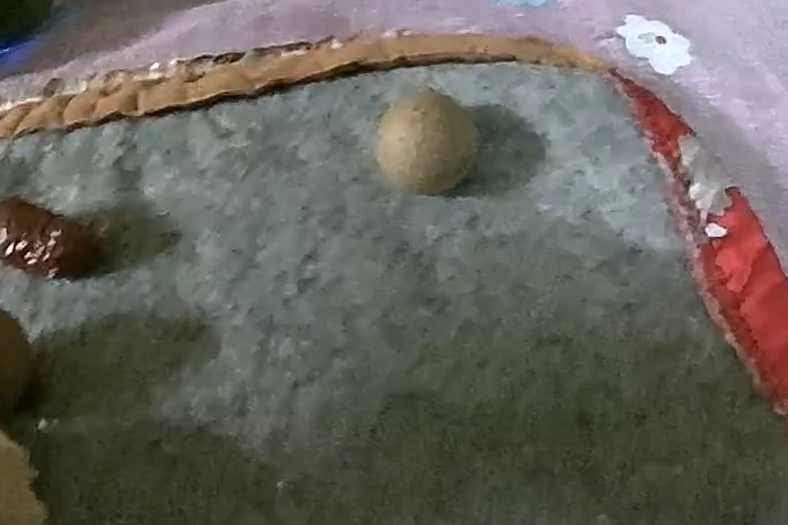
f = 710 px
[request] If this picture were rotated 180 degrees, would the brown ball fruit at <428, 144> end up to the right or left of the date? Format: JSON
[reply] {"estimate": "left"}
[request] For a vector drawn from the date to the brown ball fruit at <428, 144> in image coordinates, does its horizontal component point right or left? Format: JSON
[reply] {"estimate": "right"}
